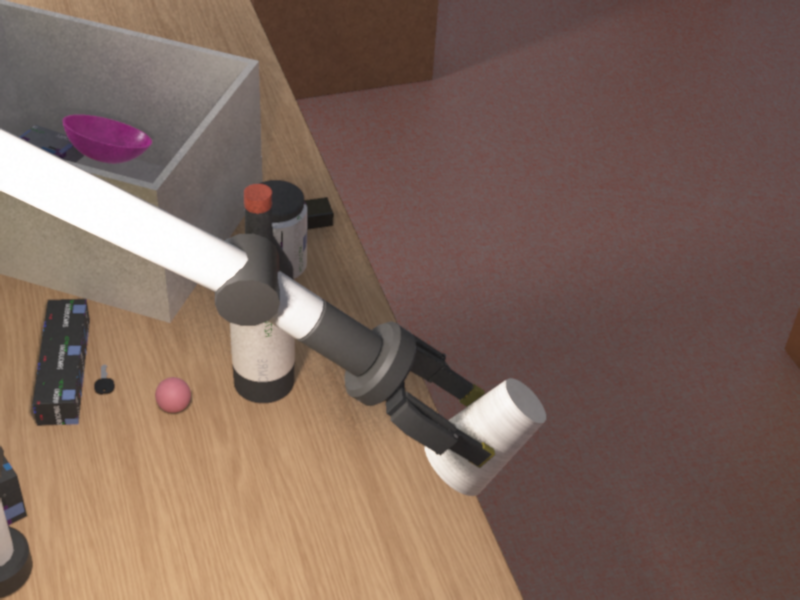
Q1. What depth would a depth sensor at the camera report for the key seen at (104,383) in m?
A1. 1.58 m.

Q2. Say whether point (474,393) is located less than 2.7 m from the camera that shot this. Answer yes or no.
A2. Yes.

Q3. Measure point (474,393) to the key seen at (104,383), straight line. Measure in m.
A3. 0.52 m.

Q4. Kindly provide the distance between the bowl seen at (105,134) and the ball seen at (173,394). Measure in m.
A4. 0.45 m.

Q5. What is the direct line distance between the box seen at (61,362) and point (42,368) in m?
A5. 0.02 m.

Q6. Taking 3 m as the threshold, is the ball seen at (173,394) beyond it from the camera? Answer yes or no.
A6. No.

